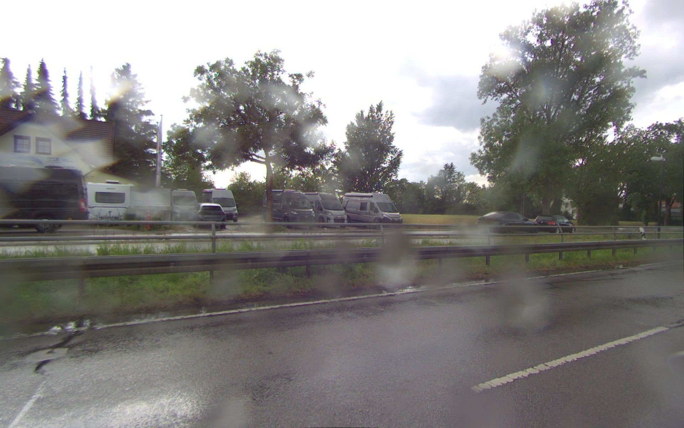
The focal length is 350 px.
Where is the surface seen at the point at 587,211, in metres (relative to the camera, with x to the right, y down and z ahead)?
(35.19, -0.68, 50.90)

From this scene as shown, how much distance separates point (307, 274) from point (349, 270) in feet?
3.06

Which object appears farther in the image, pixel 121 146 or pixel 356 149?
pixel 121 146

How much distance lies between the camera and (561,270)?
33.4ft

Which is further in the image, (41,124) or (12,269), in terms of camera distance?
(41,124)

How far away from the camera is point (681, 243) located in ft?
67.2

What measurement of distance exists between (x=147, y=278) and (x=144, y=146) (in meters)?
41.0

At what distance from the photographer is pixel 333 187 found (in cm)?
4436

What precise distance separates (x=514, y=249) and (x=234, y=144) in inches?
714

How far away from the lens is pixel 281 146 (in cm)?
2545

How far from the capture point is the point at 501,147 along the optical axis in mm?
36700

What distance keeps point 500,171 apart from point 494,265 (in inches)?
1351

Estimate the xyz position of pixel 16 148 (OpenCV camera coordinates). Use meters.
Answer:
(-22.69, -4.53, 24.25)

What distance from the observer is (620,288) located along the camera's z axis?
7781mm

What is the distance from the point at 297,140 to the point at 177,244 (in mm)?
12706

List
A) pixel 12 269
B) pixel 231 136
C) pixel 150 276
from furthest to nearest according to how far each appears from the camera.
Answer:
1. pixel 231 136
2. pixel 150 276
3. pixel 12 269

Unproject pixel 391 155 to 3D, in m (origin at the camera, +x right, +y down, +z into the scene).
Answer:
(5.12, -6.44, 38.49)

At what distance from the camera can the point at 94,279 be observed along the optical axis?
6081mm

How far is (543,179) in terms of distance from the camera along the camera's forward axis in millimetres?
41966

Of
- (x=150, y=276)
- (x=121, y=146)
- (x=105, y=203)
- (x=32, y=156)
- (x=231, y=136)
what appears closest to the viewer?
(x=150, y=276)

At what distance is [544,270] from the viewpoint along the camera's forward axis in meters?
10.8

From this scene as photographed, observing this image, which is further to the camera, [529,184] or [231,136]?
[529,184]

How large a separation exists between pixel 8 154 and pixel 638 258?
119ft
